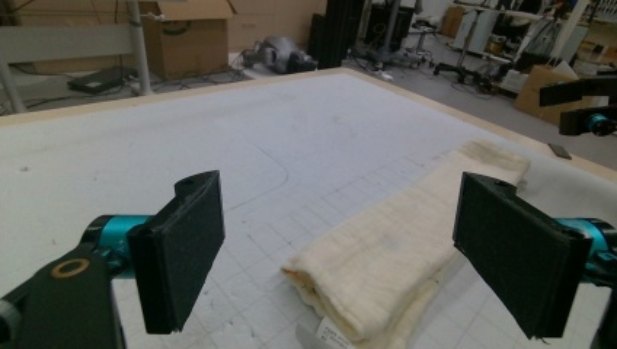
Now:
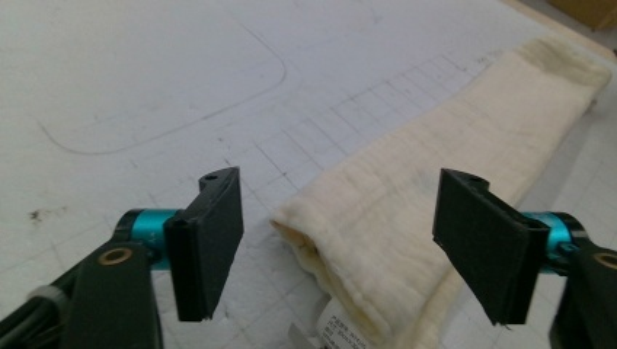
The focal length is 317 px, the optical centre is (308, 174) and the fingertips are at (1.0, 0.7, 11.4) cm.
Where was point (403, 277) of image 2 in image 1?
[374, 300]
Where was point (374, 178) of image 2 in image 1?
[352, 239]
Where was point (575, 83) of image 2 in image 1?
[505, 170]
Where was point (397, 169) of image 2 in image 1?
[369, 233]
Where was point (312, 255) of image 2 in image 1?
[311, 293]
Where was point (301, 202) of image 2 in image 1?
[301, 253]
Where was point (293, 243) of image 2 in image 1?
[297, 284]
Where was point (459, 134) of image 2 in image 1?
[414, 209]
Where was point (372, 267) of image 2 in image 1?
[352, 294]
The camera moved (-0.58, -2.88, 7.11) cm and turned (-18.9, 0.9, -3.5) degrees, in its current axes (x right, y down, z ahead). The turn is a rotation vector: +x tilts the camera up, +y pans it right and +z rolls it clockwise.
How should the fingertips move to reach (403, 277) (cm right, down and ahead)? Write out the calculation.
In image 1: (374, 300)
Lens distortion: small
Without the rotation = (374, 300) rotated by (18.9, -0.9, 3.5) degrees = (360, 193)
Shift in y = 193 − 277 = -84 px
Pixels from centre = 193 − 174 = 19 px
Depth = (focal length × move down − pixels from centre × move ahead) / shift = (317 × (-2.88) − 19 × 7.11) / (-84) = (-912.96 − 135.09) / (-84) = -1048.05 / (-84) = 12.5 cm
Right of the camera = (x − centre x) × depth / focal length = (403 − 308) × 12.5 / 317 = 3.7 cm
Down from the camera = (y − centre y) × depth / focal length = (277 − 174) × 12.5 / 317 = 4.1 cm
Offset = (right, down, depth) − fingertips = (3.7, 4.1, 12.5) − (1.0, 0.7, 11.4) = (2.7, 3.4, 1.1) cm
Would closing now pinch that exact spot? no
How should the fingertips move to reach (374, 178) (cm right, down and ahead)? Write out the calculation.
In image 1: (352, 239)
Lens distortion: small
Without the rotation = (352, 239) rotated by (18.9, -0.9, 3.5) degrees = (346, 136)
Shift in y = 136 − 178 = -42 px
Pixels from centre = 136 − 174 = -38 px
Depth = (focal length × move down − pixels from centre × move ahead) / shift = (317 × (-2.88) − (-38) × 7.11) / (-42) = (-912.96 − (-270.18)) / (-42) = -642.78 / (-42) = 15.3 cm
Right of the camera = (x − centre x) × depth / focal length = (374 − 308) × 15.3 / 317 = 3.2 cm
Down from the camera = (y − centre y) × depth / focal length = (178 − 174) × 15.3 / 317 = 0.2 cm
Offset = (right, down, depth) − fingertips = (3.2, 0.2, 15.3) − (1.0, 0.7, 11.4) = (2.2, -0.5, 3.9) cm
Would closing now pinch that exact spot? no
